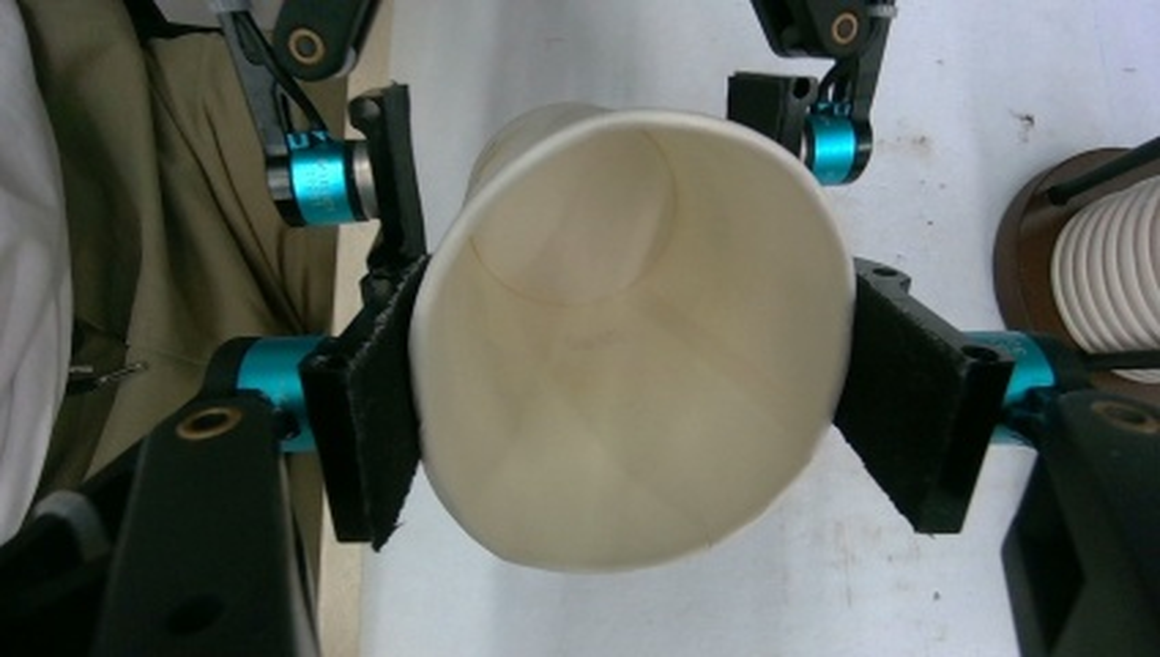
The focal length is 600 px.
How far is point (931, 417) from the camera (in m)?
0.076
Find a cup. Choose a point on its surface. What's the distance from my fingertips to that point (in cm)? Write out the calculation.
Where the fingertips would meet: pixel (626, 362), depth ~ 11.2 cm
Cup: pixel (616, 422), depth ~ 12.0 cm
Forward = object depth - fingertip depth = 12.0 - 11.2 = 0.8 cm
Right of the fingertips ~ -0.1 cm
Down from the fingertips ~ 1.3 cm
Straight-line distance = sqrt(forward**2 + right**2 + down**2) = sqrt(0.8**2 + (-0.1)**2 + 1.3**2) = 1.5 cm
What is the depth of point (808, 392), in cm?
9.9
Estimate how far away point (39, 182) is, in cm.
22.8
